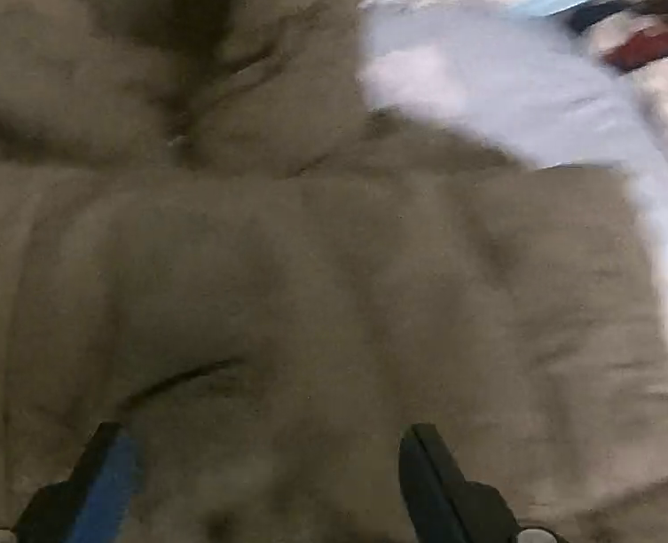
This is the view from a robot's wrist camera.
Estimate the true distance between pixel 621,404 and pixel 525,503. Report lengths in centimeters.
6.5cm
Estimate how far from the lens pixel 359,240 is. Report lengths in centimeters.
22.4cm
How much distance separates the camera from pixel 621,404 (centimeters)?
21.2cm
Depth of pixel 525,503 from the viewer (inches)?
7.5in
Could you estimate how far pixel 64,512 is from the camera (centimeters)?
7.6cm
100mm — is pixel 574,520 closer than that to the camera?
no
